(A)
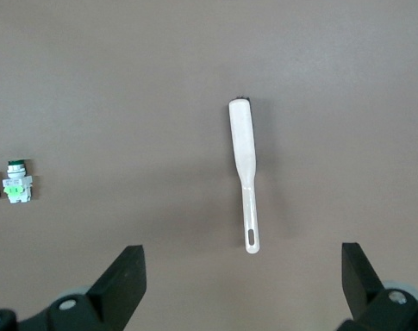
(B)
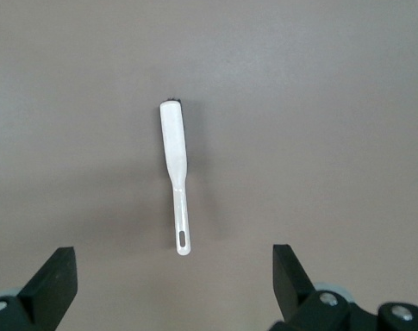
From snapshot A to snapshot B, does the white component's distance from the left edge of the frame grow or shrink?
shrink
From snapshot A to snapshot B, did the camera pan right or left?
right
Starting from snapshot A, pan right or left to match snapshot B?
right
